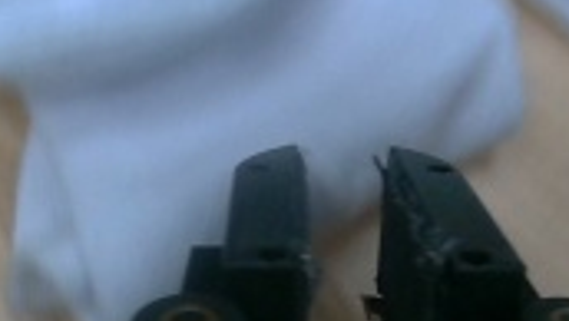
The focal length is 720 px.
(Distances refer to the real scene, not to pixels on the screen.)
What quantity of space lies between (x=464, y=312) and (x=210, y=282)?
1.07 inches

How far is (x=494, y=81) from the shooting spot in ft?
0.400

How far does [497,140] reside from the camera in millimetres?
129

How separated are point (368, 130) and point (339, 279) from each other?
0.024 m

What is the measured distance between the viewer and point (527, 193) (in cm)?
13.2

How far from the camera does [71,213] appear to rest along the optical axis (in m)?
0.101

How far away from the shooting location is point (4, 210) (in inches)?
4.88

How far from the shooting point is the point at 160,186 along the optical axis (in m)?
0.105

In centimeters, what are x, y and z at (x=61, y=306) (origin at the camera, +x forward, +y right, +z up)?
(10.1, -3.2, -2.1)

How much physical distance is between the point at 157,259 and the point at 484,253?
1.77 inches

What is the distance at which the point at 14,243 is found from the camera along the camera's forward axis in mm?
114

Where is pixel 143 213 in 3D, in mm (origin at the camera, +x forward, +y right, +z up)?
(102, -20, -8)

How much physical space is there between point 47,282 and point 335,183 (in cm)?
4.5

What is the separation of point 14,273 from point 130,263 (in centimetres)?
2.7

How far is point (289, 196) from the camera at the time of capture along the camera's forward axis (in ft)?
0.292

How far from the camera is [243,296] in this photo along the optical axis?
7.5 cm

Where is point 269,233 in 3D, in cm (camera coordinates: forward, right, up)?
(8.1, -0.2, -0.8)
